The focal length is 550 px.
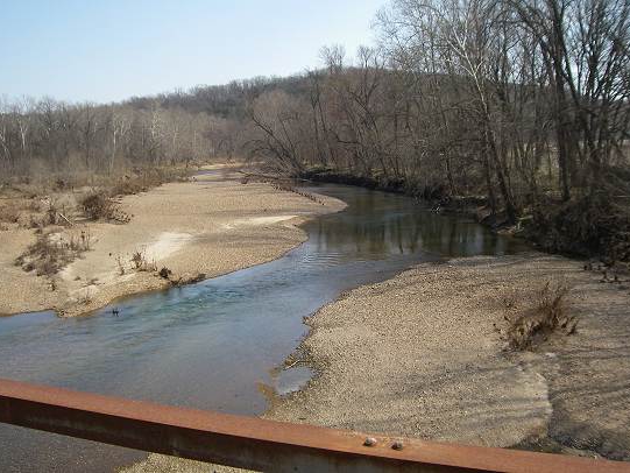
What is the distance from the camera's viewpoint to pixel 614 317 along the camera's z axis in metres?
13.1

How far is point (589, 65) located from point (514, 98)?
7.44 meters

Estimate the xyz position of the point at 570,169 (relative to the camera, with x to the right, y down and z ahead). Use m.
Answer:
(11.65, -3.06, 24.93)

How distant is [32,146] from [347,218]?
61498 mm

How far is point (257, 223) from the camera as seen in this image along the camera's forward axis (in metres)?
34.6

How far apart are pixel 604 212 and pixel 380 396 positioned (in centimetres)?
1490

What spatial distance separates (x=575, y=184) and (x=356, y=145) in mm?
34815

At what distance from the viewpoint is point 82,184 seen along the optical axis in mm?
55916

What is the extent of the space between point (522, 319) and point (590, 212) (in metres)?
10.9

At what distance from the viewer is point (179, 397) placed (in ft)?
35.5

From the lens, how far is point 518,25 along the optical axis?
2560cm

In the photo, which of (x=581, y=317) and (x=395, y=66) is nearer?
(x=581, y=317)

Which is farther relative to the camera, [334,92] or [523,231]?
[334,92]

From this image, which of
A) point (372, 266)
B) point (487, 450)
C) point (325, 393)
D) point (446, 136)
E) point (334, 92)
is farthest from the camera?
point (334, 92)

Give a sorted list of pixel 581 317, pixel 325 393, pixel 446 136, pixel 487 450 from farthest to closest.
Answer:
pixel 446 136, pixel 581 317, pixel 325 393, pixel 487 450

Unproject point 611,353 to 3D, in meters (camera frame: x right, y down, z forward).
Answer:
(5.96, 2.35, 10.94)

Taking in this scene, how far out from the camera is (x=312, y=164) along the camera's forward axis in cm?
7339

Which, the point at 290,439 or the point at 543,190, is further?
the point at 543,190

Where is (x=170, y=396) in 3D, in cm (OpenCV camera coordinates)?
(-285, 316, 1091)

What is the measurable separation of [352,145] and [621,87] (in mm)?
37940

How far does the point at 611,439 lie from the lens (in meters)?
8.08

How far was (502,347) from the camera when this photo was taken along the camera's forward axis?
11.9m

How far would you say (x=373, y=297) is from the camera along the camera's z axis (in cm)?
1680
